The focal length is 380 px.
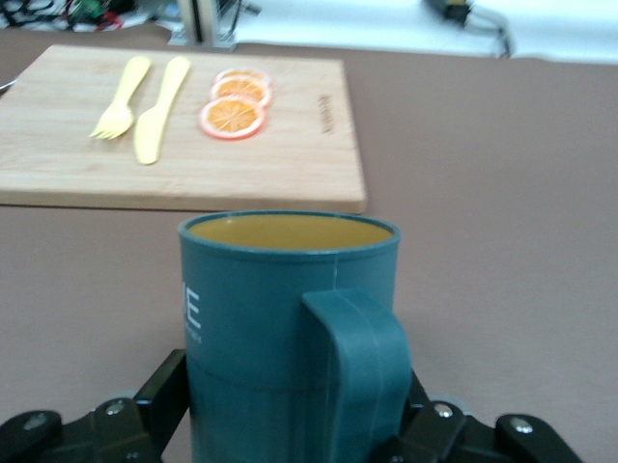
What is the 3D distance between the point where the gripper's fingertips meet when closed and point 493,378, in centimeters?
12.2

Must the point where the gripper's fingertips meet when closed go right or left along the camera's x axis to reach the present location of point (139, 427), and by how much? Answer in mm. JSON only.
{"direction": "left", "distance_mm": 36}

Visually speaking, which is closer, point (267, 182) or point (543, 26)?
point (267, 182)

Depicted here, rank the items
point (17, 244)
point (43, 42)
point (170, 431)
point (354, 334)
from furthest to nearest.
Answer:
point (43, 42)
point (17, 244)
point (170, 431)
point (354, 334)

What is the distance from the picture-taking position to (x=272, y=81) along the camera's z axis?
392 millimetres

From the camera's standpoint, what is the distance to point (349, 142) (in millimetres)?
330

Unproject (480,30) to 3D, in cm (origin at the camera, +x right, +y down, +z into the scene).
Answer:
(27.2, -33.2, 60.0)

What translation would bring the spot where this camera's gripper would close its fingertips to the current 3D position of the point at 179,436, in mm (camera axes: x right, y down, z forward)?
(-54, 35, 15)

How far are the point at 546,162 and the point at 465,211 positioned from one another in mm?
124

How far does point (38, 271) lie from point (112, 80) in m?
0.226

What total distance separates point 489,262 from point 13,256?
32.2cm

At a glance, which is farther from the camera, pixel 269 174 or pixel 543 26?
pixel 543 26

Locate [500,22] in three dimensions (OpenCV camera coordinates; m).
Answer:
(0.318, -0.360, 0.626)

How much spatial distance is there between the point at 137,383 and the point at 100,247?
0.342 ft

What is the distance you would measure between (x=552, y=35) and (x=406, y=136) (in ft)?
1.507

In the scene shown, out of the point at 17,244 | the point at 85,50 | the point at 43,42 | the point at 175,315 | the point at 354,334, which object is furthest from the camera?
the point at 43,42

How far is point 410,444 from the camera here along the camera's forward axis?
0.289 feet

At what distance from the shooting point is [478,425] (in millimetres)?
109

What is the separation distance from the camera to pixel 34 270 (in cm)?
23.6

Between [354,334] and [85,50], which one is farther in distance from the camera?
[85,50]

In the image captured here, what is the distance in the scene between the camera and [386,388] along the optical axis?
86mm

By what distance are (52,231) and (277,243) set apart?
0.190 meters

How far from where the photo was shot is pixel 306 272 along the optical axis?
0.318ft

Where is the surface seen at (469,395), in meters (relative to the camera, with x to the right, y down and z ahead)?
(0.085, 0.087, 0.201)

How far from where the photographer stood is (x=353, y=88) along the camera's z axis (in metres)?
0.425

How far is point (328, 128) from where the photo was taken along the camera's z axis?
341mm

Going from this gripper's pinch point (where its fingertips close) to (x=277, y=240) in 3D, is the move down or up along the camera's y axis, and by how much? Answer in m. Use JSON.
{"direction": "up", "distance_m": 0.060}
